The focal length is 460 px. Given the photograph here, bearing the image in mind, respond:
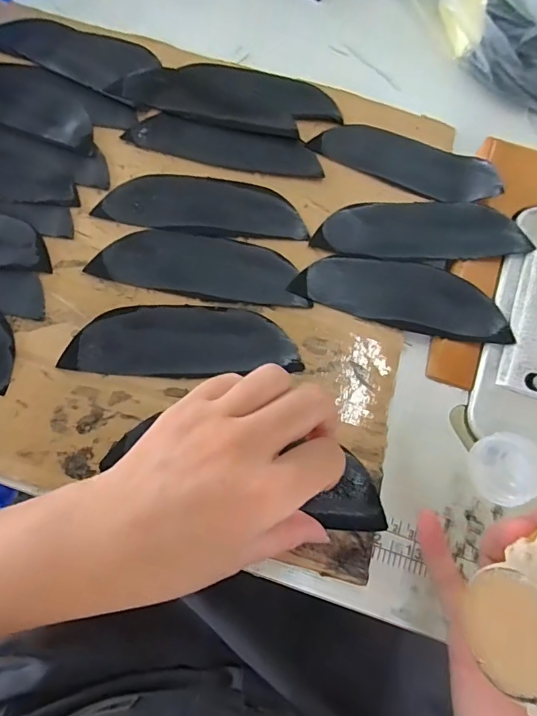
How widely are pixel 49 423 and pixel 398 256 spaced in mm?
257

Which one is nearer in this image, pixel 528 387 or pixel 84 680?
pixel 528 387

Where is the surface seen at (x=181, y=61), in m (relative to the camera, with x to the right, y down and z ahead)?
(-0.072, -0.245, 0.383)

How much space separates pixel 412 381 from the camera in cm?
31.1

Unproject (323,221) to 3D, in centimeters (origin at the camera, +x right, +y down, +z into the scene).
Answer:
(4.0, -10.0, 34.0)

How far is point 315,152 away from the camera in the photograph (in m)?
0.358

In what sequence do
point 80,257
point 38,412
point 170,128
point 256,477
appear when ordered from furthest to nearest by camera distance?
point 170,128, point 80,257, point 38,412, point 256,477

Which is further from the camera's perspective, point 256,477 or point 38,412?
point 38,412

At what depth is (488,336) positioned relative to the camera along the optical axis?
0.312 meters

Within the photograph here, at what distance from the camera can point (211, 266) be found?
324 millimetres

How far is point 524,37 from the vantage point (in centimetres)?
38.3

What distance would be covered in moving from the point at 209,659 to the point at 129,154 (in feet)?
1.348

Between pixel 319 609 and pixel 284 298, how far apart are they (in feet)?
1.097

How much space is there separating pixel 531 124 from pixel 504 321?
21.1 centimetres

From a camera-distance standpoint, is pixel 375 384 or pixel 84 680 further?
pixel 84 680

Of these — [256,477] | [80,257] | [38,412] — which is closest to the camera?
[256,477]

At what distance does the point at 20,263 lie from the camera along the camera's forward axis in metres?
0.306

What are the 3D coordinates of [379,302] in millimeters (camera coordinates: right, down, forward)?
(77, -39, 322)

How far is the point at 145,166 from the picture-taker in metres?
0.341

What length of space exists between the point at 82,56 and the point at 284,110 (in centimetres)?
16.6

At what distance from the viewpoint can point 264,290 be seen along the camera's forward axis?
12.53 inches

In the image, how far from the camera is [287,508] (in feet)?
0.608

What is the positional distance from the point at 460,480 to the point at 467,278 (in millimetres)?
141
